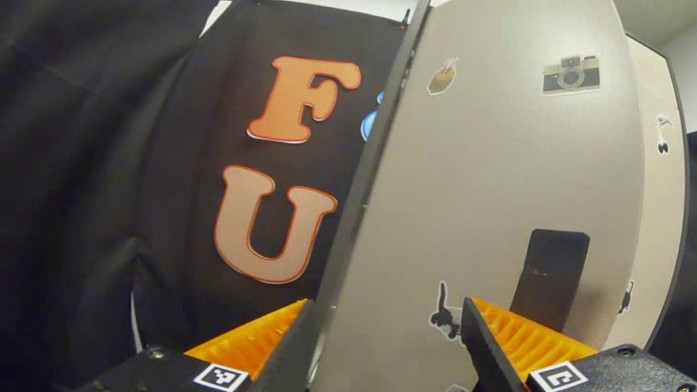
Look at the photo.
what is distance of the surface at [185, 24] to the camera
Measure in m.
Roughly 0.67 metres
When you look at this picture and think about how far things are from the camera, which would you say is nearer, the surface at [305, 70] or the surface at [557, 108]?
The surface at [557, 108]
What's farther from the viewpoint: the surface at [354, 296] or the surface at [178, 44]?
The surface at [178, 44]
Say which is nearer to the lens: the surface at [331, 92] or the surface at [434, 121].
The surface at [434, 121]
